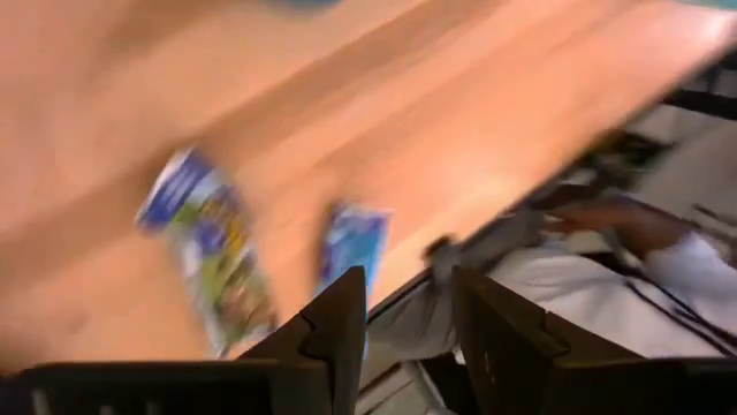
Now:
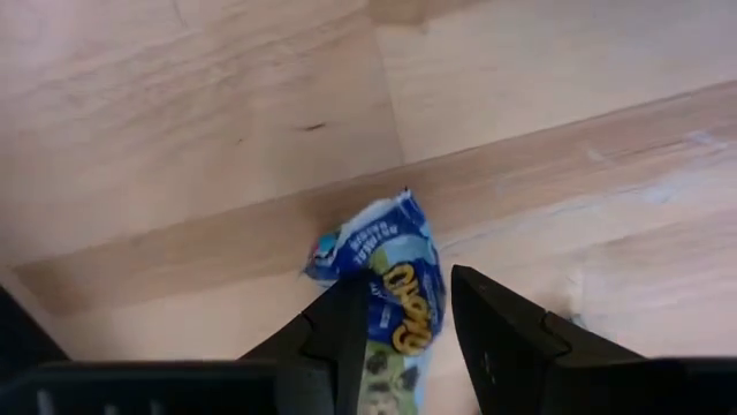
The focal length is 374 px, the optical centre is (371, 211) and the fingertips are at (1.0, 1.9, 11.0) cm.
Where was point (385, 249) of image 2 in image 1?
[197, 189]
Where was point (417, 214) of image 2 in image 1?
[208, 158]
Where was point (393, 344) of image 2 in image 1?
[222, 252]
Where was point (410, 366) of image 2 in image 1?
[239, 261]
